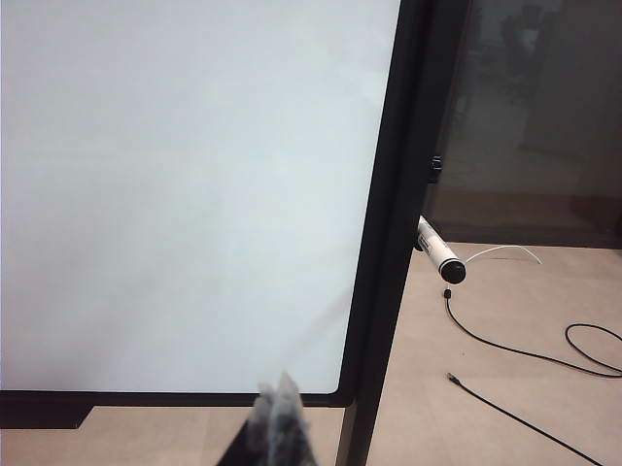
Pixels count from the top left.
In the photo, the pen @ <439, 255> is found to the right of the gripper.
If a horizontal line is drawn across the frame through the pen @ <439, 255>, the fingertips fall below it.
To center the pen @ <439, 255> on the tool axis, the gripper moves 84 mm to the right and 79 mm down.
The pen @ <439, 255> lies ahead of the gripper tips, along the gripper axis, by 172 mm.
